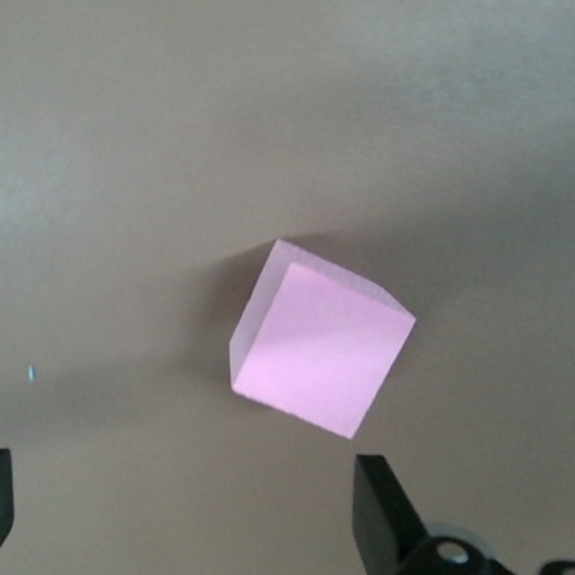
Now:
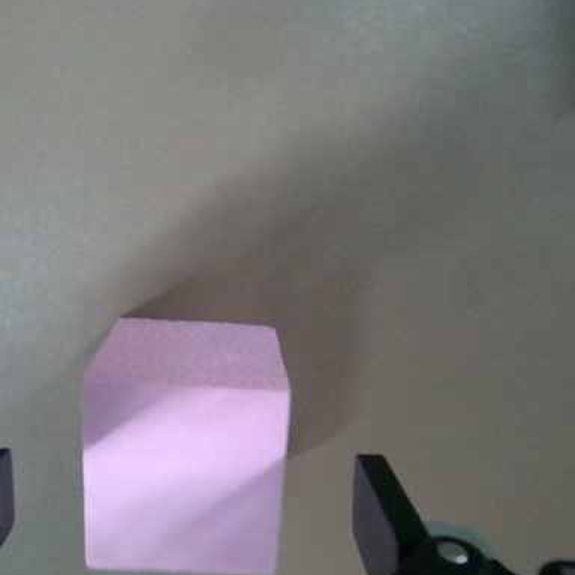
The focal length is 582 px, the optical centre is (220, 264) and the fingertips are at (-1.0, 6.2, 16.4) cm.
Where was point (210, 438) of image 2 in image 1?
[352, 332]
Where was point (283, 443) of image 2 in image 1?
[396, 353]
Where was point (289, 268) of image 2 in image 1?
[401, 254]
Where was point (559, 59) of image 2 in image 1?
out of view
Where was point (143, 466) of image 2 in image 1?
[300, 335]
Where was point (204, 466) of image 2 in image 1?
[339, 349]
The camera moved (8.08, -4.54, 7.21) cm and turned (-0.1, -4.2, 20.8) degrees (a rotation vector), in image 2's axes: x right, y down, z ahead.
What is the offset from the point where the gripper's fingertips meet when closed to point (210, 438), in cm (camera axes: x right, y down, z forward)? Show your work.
In image 1: (352, 332)
Lens distortion: small
Without the rotation = (352, 332) rotated by (0.1, 4.2, -20.8) degrees = (413, 272)
Parallax in x = 413 - 210 = 203 px
Pixels from centre = 413 - 220 = 193 px
Depth = (focal length * move right - pixels from centre * move ahead) / parallax = (582 * 8.08 - 193 * 7.21) / 203 = (4702.56 - 1391.53) / 203 = 3311.03 / 203 = 16.3 cm
Right of the camera = (x - centre x) * depth / focal length = (210 - 220) * 16.3 / 582 = -0.3 cm
Down from the camera = (y - centre y) * depth / focal length = (438 - 264) * 16.3 / 582 = 4.9 cm
Offset = (right, down, depth) - fingertips = (-0.3, 4.9, 16.3) - (-1.0, 6.2, 16.4) = (0.7, -1.3, -0.1) cm
Would the fingertips close on that exact spot? maybe
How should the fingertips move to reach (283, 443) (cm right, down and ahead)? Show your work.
In image 1: (396, 353)
Lens distortion: small
Without the rotation = (396, 353) rotated by (0.1, 4.2, -20.8) degrees = (464, 276)
Parallax in x = 464 - 283 = 181 px
Pixels from centre = 464 - 220 = 244 px
Depth = (focal length * move right - pixels from centre * move ahead) / parallax = (582 * 8.08 - 244 * 7.21) / 181 = (4702.56 - 1759.24) / 181 = 2943.32 / 181 = 16.3 cm
Right of the camera = (x - centre x) * depth / focal length = (283 - 220) * 16.3 / 582 = 1.8 cm
Down from the camera = (y - centre y) * depth / focal length = (443 - 264) * 16.3 / 582 = 5.0 cm
Offset = (right, down, depth) - fingertips = (1.8, 5.0, 16.3) - (-1.0, 6.2, 16.4) = (2.8, -1.2, -0.1) cm
Would the fingertips close on that exact spot? maybe
